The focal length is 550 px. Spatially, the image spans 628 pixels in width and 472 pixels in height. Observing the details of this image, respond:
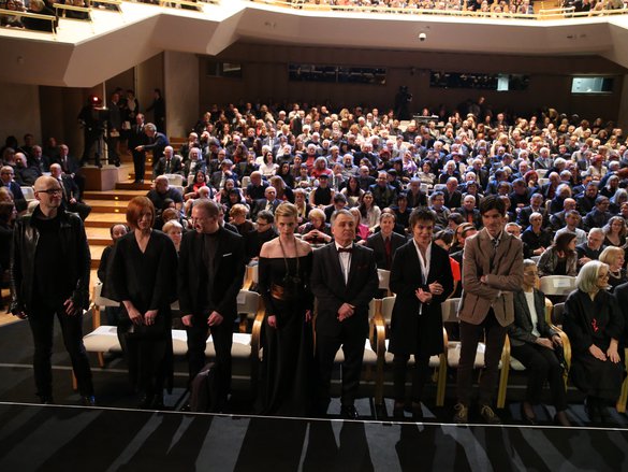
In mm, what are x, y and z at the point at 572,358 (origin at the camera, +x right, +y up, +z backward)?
(1719, -813, -3626)

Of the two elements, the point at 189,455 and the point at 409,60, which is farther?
the point at 409,60

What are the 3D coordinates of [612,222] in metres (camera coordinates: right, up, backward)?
(2.98, 0.14, -5.45)

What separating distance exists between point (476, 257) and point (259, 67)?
43.8ft

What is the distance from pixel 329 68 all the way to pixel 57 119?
8139mm

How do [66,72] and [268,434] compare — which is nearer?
[268,434]

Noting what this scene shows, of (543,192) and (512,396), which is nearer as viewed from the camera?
(512,396)

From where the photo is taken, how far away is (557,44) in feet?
43.5

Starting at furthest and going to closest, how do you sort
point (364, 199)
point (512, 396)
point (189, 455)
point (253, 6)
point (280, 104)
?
1. point (280, 104)
2. point (253, 6)
3. point (364, 199)
4. point (512, 396)
5. point (189, 455)

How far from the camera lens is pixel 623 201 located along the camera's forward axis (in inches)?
269

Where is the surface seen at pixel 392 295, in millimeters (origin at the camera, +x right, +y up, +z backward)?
(668, -502, -4687)

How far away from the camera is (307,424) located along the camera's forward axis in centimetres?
288

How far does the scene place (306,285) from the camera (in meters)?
3.36

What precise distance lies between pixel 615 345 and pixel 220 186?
541 cm

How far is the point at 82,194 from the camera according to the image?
8692 millimetres

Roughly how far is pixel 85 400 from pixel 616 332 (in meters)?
3.45

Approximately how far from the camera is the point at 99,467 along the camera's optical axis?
8.49ft

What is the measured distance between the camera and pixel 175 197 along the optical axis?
21.4ft

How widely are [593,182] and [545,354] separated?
421 centimetres

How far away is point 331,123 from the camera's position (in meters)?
11.3

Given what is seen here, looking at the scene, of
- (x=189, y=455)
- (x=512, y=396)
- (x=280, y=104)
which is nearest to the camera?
(x=189, y=455)

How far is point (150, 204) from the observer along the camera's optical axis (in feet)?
10.8

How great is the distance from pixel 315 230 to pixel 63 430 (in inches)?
119
